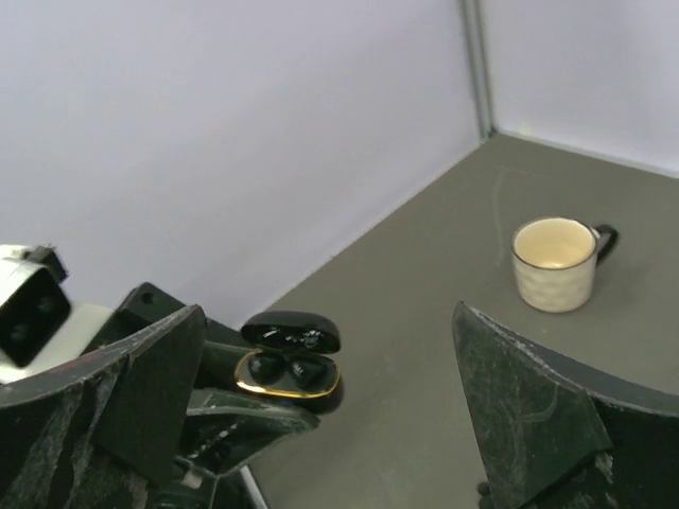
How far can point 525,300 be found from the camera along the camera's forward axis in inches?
20.89

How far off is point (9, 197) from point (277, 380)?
0.49 meters

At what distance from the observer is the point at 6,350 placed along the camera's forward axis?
192mm

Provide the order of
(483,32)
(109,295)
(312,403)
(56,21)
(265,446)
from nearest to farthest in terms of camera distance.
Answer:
1. (312,403)
2. (265,446)
3. (56,21)
4. (109,295)
5. (483,32)

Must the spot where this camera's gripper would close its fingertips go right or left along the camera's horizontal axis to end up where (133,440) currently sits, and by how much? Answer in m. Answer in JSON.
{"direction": "left", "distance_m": 0.044}

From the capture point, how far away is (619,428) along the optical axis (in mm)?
64

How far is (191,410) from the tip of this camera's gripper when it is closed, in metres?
0.10

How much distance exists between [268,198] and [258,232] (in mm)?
61

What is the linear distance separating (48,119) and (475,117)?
29.09 inches

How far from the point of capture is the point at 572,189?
2.141 ft

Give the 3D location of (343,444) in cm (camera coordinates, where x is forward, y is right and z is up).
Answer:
(48.8, 0.5, -22.0)

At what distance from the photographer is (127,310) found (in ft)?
0.75

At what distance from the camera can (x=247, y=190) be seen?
25.83 inches

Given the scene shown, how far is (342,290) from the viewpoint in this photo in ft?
2.20

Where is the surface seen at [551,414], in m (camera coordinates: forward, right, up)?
(0.083, 0.043, -0.031)

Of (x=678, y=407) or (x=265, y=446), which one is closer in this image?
(x=678, y=407)

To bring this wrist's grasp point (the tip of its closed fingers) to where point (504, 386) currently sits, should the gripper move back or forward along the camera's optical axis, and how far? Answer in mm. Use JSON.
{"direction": "back", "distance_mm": 44}

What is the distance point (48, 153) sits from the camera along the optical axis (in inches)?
19.48

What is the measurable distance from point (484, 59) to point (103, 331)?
80.0 centimetres

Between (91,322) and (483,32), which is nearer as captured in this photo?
(91,322)

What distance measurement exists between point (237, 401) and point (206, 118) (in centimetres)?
47.6

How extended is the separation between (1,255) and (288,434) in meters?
0.17

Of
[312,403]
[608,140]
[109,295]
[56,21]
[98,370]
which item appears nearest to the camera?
[98,370]

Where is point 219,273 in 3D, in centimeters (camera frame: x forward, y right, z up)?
(69.3, -20.0, -2.5)

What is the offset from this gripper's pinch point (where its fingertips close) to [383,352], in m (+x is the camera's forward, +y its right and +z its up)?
(0.410, 0.063, -0.107)

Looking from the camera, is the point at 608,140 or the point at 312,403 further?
the point at 608,140

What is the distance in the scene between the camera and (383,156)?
774mm
